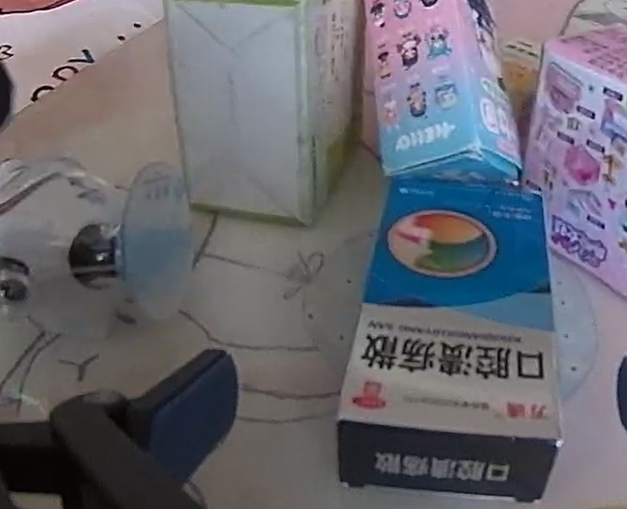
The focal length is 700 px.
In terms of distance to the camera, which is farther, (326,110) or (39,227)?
(326,110)

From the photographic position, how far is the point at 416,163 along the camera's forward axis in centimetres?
20.1

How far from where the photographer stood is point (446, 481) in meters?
0.14

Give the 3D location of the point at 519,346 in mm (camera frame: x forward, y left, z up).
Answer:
(150, -45, -21)

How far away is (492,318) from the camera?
15.8 cm

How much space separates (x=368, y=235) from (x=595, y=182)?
74 millimetres

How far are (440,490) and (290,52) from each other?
121 mm

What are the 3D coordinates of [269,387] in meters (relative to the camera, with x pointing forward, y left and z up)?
(0.176, 0.012, -0.034)

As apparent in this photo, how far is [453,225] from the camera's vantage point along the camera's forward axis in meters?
0.19

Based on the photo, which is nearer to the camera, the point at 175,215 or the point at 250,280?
the point at 175,215

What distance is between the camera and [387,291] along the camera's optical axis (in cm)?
16.7

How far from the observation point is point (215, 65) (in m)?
0.20

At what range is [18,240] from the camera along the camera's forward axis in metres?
0.16

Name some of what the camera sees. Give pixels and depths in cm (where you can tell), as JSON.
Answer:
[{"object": "green-and-white carton", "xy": [261, 79], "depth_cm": 19.9}, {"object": "clear toy", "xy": [51, 244]}, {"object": "pink-and-blue carton", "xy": [434, 62], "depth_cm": 20.1}, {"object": "blue medicine box", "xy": [457, 327], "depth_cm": 15.6}]

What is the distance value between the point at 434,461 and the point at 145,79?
253 millimetres

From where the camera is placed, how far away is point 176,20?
0.643 feet

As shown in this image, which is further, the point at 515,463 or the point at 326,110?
the point at 326,110

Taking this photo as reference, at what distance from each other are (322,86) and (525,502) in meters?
0.13
